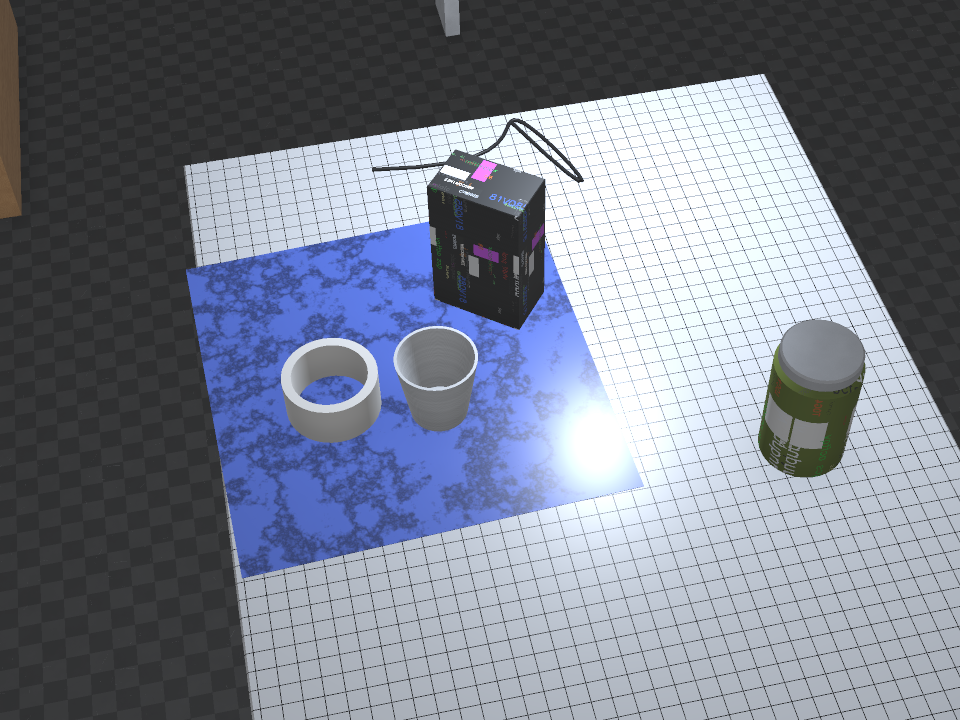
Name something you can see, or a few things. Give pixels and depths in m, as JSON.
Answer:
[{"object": "jar", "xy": [811, 398], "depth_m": 1.350}]

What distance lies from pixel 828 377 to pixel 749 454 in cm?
15.7

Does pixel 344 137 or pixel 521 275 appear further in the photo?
pixel 344 137

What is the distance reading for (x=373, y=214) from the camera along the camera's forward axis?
169.3 centimetres

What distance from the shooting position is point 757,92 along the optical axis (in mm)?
1811

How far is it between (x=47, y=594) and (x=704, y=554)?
1.419 meters

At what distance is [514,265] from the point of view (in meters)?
1.503

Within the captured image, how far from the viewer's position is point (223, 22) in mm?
3419

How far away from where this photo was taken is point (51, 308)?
2.867 meters

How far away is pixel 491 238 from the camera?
58.64 inches

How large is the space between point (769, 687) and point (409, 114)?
2098 millimetres

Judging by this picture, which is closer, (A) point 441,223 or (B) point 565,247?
(A) point 441,223

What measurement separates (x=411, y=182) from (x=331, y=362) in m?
0.295

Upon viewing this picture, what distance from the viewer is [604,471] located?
1457 mm

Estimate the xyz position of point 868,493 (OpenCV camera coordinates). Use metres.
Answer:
(0.370, 0.127, 1.434)

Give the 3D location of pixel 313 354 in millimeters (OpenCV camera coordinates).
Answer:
(-167, -6, 1509)

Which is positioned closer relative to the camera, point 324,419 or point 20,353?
point 324,419

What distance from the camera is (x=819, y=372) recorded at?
4.405 ft
